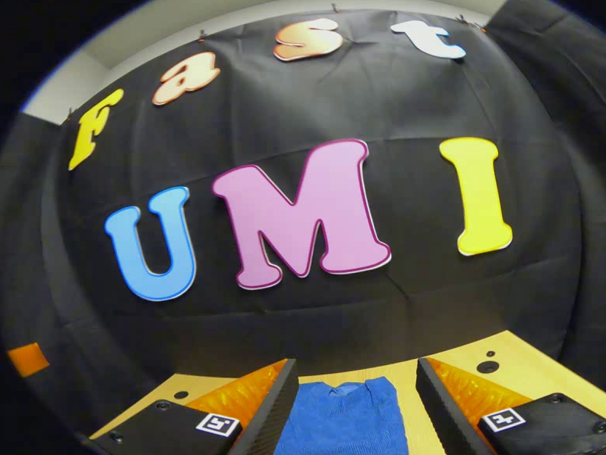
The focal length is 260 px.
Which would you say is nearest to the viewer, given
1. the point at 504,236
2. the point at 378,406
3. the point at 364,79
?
the point at 378,406

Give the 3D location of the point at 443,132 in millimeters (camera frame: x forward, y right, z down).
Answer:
(486, 316, -268)

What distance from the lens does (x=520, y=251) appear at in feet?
1.493

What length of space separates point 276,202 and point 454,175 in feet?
1.321

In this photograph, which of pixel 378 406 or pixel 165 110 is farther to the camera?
pixel 165 110

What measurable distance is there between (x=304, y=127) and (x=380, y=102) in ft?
0.645

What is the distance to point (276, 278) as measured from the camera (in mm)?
532

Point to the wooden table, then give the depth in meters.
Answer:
(529, 371), 0.267 meters

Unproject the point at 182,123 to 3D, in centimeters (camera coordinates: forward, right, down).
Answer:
(57.2, -34.0, -32.5)

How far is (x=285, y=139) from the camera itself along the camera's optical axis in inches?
20.89

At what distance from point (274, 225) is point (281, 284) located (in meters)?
0.147

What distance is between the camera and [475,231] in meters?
0.472

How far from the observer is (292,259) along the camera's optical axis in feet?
1.717

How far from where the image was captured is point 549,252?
0.432 m

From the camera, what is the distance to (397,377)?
1.519 feet

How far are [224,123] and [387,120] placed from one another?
0.388 metres

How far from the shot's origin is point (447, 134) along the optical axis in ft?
1.589
